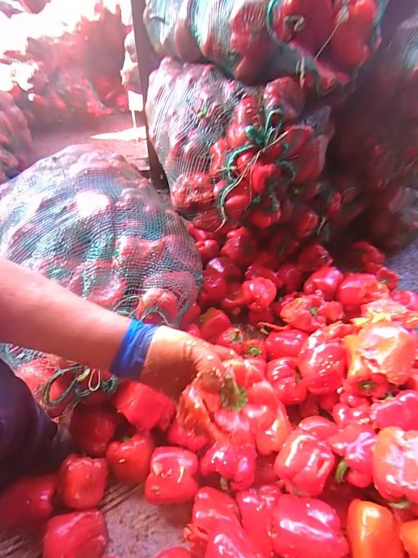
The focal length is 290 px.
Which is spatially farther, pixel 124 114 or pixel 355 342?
pixel 124 114

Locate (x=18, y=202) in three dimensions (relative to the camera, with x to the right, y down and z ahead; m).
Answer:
(-0.444, -0.179, 0.664)

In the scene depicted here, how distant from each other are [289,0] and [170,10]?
324mm

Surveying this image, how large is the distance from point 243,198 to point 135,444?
55.8 centimetres

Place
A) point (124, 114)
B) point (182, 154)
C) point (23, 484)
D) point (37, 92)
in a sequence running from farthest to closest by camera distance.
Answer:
1. point (124, 114)
2. point (37, 92)
3. point (182, 154)
4. point (23, 484)

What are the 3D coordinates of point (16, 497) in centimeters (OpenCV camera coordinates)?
(-33.7, 38.3, 50.1)

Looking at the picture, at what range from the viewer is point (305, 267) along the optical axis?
846 millimetres

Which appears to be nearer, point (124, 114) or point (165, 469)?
point (165, 469)

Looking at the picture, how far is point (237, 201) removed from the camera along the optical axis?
662 millimetres

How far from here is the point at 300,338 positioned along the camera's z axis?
0.71 metres

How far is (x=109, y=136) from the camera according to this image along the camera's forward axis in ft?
4.78

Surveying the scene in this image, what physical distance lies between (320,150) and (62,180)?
612 mm

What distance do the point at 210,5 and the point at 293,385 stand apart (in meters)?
0.86

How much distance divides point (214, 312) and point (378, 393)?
391mm

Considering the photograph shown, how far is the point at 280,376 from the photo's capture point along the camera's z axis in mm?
637

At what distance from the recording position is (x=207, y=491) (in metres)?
0.53

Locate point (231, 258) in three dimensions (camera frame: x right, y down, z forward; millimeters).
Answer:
(69, -63, 862)

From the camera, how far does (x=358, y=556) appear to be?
0.43 meters

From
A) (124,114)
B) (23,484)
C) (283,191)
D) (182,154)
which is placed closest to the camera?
(23,484)

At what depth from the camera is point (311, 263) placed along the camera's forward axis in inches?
32.95

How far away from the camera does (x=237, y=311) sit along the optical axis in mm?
814

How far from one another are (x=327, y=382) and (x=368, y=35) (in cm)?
77.5
